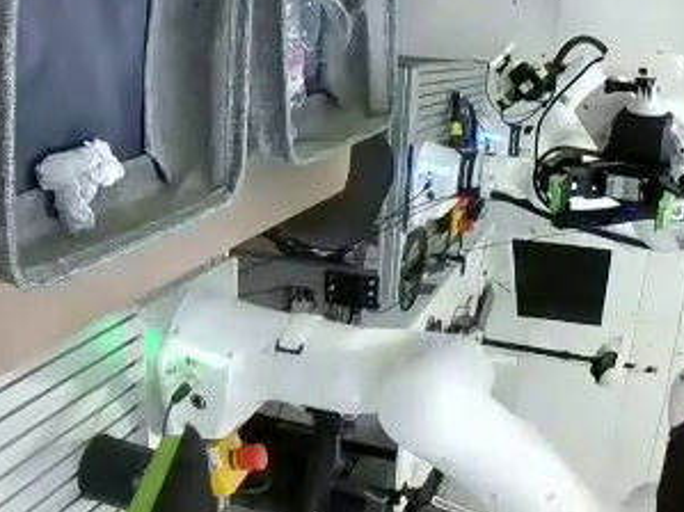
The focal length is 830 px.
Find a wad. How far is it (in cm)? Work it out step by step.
Location: (78, 172)
Endpoints: (51, 203), (120, 161)
Span in pixels = sqrt((120 - 51)^2 + (203 - 161)^2) = 81 px
Actual span ≈ 5.6 cm
Depth = focal length * actual span / span in pixels = 830 * 5.6 / 81 = 57.4 cm
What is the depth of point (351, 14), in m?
0.952
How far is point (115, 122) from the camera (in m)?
0.607
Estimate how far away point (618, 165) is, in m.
0.740
